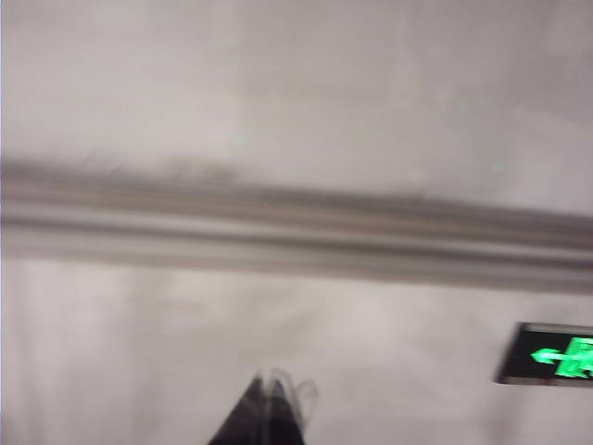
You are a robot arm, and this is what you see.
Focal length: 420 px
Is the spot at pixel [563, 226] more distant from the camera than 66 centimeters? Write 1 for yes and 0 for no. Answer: 0
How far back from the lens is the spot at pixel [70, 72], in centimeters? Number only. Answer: 32.9
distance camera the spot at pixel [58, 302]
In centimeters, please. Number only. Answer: 39.7
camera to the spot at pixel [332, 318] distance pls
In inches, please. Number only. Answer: 17.1
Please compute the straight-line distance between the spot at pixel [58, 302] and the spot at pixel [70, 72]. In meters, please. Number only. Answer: 0.209
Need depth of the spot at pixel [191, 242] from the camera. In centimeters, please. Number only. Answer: 38.2
